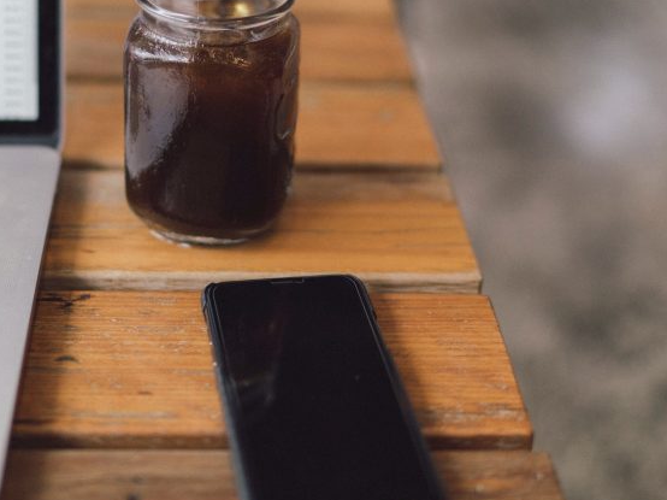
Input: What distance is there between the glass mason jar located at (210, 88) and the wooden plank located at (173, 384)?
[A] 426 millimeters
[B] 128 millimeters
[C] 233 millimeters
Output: [B]
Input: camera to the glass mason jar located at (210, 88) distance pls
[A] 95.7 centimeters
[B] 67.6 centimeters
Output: [B]
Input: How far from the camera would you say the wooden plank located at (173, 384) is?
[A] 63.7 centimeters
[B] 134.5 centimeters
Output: [A]
